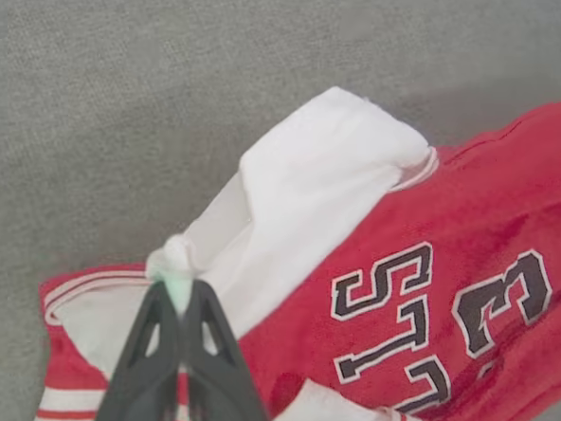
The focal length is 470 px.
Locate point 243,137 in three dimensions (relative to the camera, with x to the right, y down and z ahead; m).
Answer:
(-0.020, -0.039, 0.250)

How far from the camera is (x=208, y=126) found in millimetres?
244

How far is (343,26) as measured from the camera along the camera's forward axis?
0.298 meters

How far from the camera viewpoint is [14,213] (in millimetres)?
196

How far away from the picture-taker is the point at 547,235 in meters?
0.317

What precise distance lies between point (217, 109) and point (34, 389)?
165 millimetres

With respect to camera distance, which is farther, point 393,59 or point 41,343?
point 393,59

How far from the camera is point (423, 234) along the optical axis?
269 mm

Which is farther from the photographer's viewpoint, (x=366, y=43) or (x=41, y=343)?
(x=366, y=43)

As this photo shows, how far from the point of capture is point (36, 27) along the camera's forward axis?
0.720 ft

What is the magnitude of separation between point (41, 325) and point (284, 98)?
0.574 feet

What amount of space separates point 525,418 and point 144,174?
254 mm

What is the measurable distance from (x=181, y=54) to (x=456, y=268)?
0.636ft

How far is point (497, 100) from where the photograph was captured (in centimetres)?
33.7

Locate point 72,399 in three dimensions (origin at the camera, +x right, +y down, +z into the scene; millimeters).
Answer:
(-91, 85, 192)

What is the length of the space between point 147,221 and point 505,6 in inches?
12.21

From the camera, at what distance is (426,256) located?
10.77 inches

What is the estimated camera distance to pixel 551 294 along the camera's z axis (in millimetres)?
314

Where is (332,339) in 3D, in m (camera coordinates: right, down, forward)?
(0.025, 0.066, 0.245)

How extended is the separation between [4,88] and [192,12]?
11.1cm
